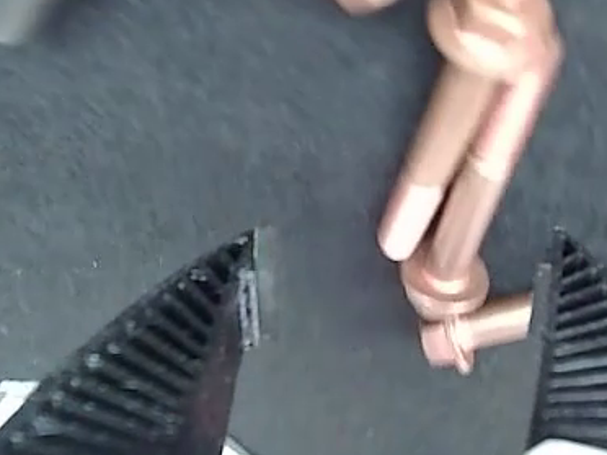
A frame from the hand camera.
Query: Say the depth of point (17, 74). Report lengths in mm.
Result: 146 millimeters
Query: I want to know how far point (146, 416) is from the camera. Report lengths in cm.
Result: 9.3 centimeters
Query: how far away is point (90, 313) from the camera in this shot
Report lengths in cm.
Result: 20.7 centimeters
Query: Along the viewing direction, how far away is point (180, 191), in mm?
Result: 163 millimeters
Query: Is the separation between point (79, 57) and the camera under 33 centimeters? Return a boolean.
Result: True
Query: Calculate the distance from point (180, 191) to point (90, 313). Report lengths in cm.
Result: 6.2 centimeters
